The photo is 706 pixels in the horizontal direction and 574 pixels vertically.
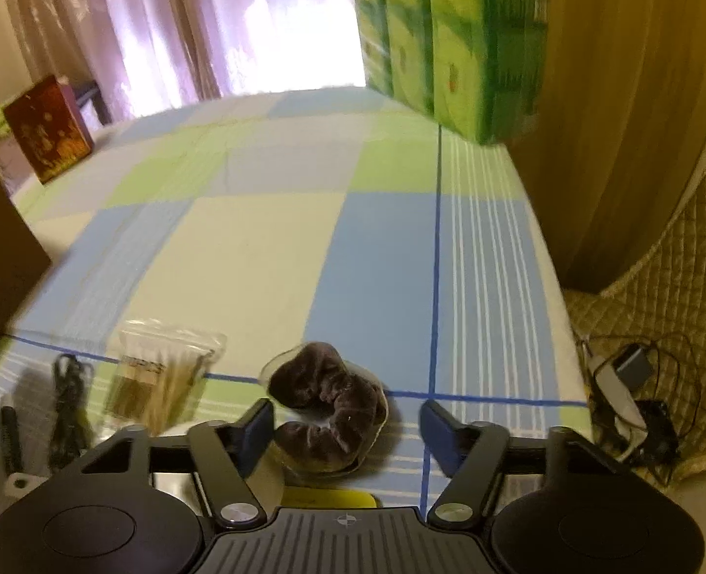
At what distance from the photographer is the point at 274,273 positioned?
251 millimetres

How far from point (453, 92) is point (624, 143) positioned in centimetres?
40.3

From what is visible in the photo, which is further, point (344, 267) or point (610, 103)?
point (610, 103)

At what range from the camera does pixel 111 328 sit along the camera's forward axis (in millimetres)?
232

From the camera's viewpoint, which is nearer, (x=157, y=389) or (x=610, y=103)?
(x=157, y=389)

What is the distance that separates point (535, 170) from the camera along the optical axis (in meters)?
0.565

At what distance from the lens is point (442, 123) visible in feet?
1.232

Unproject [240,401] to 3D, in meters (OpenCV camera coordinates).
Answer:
(-0.063, 0.064, 0.190)

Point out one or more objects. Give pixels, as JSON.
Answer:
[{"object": "scrunchie", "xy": [328, 411]}]

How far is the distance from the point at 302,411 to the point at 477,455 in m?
0.112

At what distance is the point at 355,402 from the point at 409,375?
0.051 m

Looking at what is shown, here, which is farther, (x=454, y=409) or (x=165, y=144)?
(x=165, y=144)

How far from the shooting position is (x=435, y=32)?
30.1 cm

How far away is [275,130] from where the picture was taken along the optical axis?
40.3 cm

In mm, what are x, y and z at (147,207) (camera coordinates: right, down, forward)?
(-211, -87, 329)

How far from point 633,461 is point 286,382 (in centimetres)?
54.1

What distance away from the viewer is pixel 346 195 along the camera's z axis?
30.2 centimetres

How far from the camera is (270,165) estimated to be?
348mm
